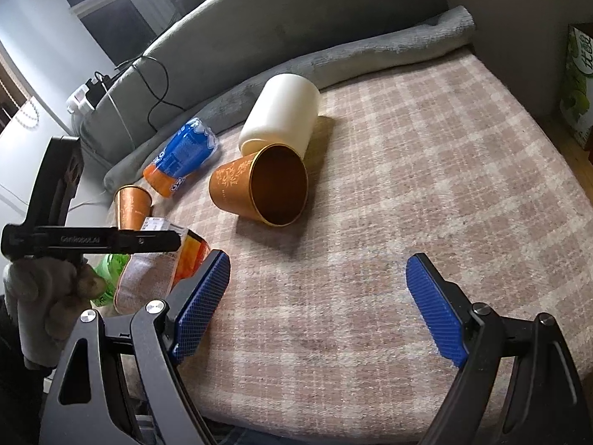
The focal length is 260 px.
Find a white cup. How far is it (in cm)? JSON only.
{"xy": [285, 113], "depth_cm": 24.6}
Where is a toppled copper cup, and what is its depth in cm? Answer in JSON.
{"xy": [262, 186], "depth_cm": 25.3}
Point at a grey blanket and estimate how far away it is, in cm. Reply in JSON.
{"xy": [450, 29], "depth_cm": 25.0}
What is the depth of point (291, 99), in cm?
25.7
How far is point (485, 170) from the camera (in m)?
0.181
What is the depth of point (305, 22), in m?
0.318
